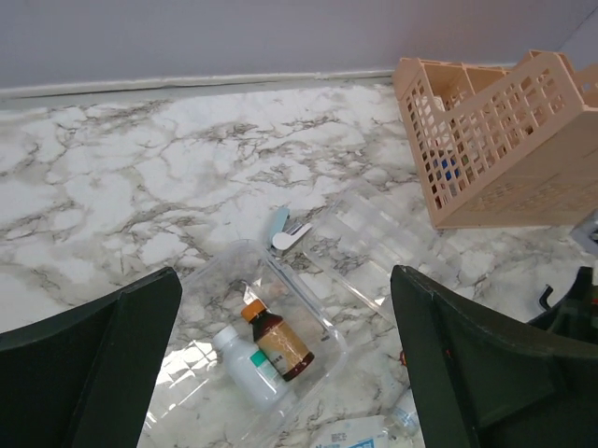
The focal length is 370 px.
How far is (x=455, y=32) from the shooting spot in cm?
67.4

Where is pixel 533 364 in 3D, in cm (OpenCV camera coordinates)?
(3.8, 2.3, 6.0)

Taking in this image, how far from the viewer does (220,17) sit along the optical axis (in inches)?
20.60

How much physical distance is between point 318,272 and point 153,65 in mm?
408

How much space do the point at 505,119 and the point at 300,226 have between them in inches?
11.23

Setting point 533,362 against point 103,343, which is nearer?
point 533,362

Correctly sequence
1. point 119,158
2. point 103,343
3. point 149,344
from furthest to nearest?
point 119,158
point 149,344
point 103,343

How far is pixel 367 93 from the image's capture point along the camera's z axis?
66.8cm

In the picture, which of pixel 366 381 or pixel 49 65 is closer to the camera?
pixel 366 381

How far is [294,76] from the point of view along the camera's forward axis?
0.645 m

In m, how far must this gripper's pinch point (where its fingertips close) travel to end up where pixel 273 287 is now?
0.346

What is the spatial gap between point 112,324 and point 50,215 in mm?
463

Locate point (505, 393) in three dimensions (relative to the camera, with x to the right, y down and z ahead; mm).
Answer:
(38, 31, 69)

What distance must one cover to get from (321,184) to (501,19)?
19.06 inches

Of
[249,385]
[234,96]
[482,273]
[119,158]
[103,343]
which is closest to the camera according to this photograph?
[103,343]

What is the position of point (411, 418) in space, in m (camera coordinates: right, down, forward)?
(0.128, 0.222, 0.426)

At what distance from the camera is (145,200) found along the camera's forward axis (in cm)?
50.0

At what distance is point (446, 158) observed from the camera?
0.541 m

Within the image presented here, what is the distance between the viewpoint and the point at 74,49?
1.666 feet

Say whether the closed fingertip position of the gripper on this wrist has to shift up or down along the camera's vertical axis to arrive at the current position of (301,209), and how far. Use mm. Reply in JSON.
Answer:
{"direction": "up", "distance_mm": 47}

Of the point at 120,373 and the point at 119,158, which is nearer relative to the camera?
the point at 120,373

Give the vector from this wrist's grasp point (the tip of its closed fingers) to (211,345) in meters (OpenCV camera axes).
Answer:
(-0.103, 0.124, 0.295)

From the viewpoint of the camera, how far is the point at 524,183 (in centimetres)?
46.6

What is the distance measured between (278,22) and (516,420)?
60.7 cm

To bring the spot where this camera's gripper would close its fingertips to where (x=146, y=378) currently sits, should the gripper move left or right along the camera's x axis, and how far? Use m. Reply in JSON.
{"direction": "left", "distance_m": 0.043}

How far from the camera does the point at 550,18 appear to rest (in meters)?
0.714

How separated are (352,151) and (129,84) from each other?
1.206 feet
